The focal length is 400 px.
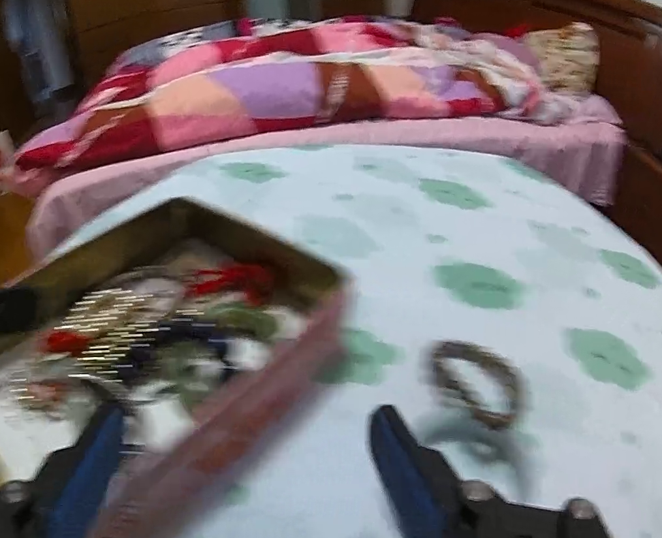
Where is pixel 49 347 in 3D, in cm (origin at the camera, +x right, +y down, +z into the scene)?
(-14.7, 4.0, 17.0)

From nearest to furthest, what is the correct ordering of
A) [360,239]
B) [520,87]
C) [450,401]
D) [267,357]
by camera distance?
[267,357] < [450,401] < [360,239] < [520,87]

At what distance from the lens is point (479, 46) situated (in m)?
1.291

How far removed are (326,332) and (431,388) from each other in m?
0.067

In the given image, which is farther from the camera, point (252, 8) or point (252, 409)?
point (252, 8)

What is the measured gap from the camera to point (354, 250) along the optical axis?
29.4 cm

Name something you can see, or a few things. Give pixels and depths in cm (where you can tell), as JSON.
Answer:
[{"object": "bracelet", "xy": [477, 380]}, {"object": "tin", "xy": [255, 384], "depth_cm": 15.0}]

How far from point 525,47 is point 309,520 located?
1.828 meters

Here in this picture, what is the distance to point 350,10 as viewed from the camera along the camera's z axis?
2.923 m

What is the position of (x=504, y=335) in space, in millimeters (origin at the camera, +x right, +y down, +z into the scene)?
(110, 38, 232)

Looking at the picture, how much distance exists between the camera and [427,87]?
1.036 meters

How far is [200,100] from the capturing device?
0.817m

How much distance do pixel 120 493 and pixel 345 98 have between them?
96.1cm

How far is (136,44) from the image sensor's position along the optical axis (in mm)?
2532

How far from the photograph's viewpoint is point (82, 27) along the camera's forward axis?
2.263m

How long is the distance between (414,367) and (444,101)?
1.018m

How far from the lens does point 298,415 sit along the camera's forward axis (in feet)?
0.610

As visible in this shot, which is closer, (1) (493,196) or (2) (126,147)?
(1) (493,196)
